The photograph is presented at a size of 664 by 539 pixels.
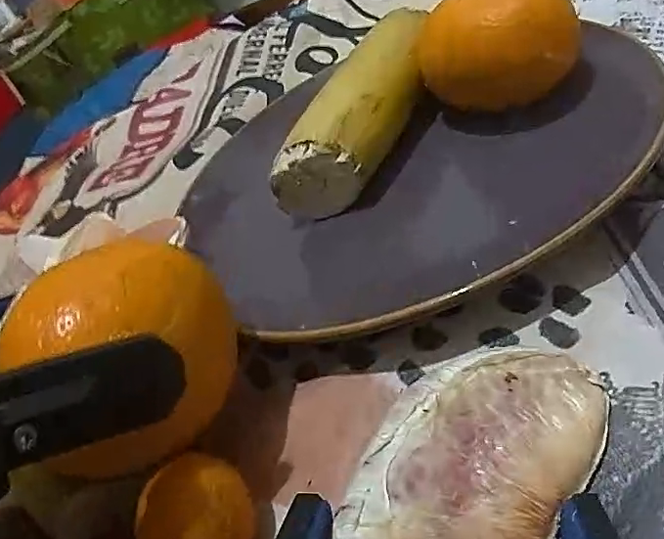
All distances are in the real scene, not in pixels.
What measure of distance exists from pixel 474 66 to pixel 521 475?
14.9cm

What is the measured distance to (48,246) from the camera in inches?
12.19

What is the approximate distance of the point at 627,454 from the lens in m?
0.110

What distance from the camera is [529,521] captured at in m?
0.105

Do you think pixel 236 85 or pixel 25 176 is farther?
pixel 25 176

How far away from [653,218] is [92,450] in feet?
0.524

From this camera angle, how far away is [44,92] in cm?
157.6

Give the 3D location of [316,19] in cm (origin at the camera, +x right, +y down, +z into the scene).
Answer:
(-1.6, -17.5, 39.8)

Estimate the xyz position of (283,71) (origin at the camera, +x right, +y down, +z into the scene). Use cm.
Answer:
(-3.4, -12.6, 37.4)

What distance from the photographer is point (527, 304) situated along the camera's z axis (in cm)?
15.4

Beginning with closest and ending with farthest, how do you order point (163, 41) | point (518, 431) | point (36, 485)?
point (518, 431), point (36, 485), point (163, 41)

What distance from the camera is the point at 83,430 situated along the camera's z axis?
10.8 centimetres

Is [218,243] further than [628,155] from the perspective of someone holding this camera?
Yes

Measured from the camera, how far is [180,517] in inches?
5.06

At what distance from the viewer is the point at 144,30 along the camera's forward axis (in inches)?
59.08

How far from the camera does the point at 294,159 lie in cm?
20.9

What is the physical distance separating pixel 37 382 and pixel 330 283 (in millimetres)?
103

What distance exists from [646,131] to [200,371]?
140mm

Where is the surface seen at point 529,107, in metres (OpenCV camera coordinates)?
(0.071, -0.063, 0.214)

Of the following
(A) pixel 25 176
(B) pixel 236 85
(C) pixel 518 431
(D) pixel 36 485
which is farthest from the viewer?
(A) pixel 25 176

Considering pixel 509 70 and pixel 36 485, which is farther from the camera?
pixel 509 70

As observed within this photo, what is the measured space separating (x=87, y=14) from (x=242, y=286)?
148.4 cm

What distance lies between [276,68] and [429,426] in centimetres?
31.2
